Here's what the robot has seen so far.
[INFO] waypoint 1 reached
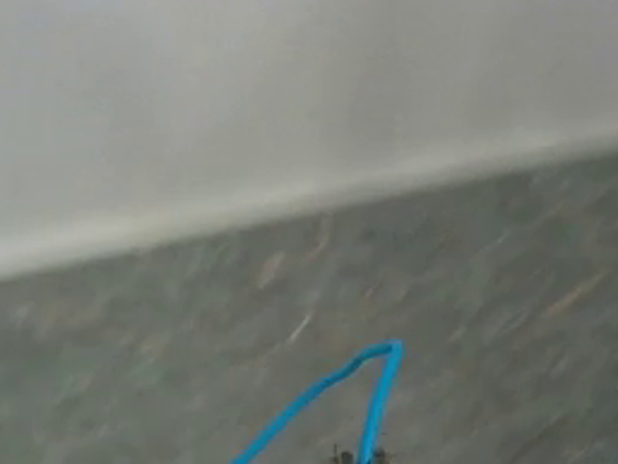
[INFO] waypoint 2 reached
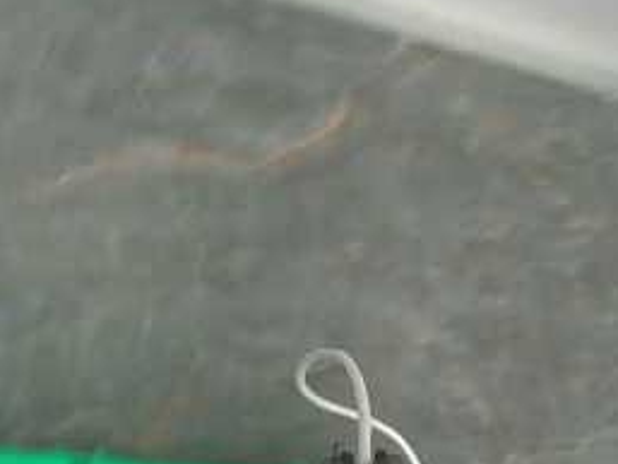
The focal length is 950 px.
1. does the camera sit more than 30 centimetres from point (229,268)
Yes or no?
yes
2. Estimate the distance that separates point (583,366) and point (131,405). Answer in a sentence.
The estimated distance from point (131,405) to point (583,366) is 24.6 centimetres.
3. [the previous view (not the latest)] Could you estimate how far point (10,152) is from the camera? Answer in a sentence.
Looking through the camera, point (10,152) is about 71.0 centimetres away.
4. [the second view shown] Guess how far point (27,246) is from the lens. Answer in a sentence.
Measured from the camera, point (27,246) is 45.2 centimetres away.
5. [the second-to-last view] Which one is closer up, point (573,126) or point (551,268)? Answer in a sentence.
Weighing point (573,126) against point (551,268) for camera distance, the nearer is point (551,268).
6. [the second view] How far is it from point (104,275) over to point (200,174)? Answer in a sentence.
The distance of point (104,275) from point (200,174) is about 7.5 centimetres.
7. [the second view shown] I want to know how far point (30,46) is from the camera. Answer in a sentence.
The camera depth at point (30,46) is 49.9 centimetres.
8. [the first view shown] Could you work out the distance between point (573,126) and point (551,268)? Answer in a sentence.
The Euclidean distance from point (573,126) to point (551,268) measures 19.5 centimetres.
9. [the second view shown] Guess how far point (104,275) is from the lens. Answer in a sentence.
Looking through the camera, point (104,275) is about 45.7 centimetres away.
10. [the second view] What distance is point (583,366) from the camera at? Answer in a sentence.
The depth of point (583,366) is 51.0 centimetres.
